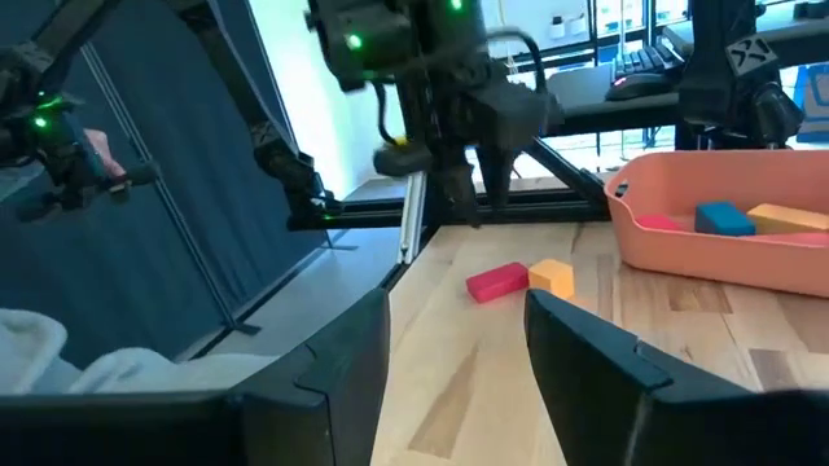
Between saying the cube @ (552, 276) is on the photo's right and saying it is on the photo's left, which is accurate, the second or the first?
Answer: the first
If the gripper needs to reach the cube @ (552, 276), does it go left or right from the camera's viewpoint?
Answer: right
